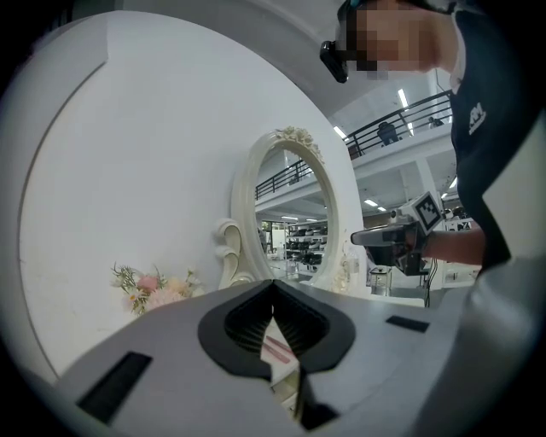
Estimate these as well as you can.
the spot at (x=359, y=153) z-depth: 110.6 inches
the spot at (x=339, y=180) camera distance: 30.1 inches
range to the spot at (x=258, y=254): 12.3 inches
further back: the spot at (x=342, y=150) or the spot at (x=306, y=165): the spot at (x=342, y=150)
